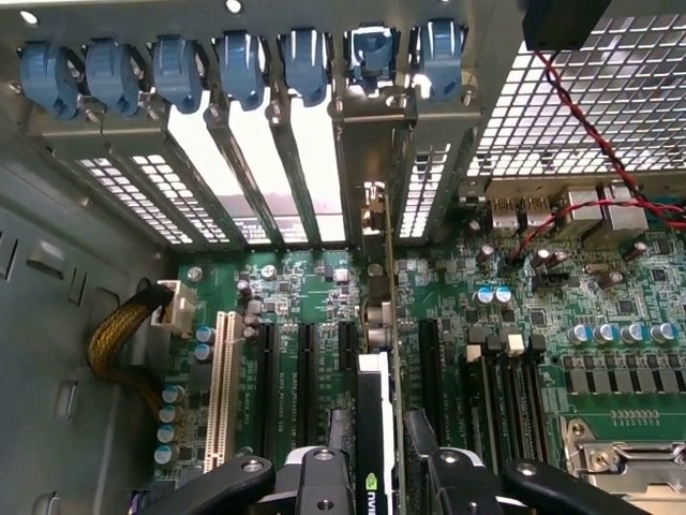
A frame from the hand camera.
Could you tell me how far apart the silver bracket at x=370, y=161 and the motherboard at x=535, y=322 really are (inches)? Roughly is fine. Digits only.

5

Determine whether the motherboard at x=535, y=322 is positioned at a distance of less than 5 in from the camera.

No

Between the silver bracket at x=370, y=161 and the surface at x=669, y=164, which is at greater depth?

surface at x=669, y=164

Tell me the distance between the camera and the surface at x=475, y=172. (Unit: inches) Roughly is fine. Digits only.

8

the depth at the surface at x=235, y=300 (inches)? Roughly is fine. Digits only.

9

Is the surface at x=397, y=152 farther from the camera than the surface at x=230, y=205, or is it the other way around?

surface at x=230, y=205

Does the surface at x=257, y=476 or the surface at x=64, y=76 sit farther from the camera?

surface at x=64, y=76

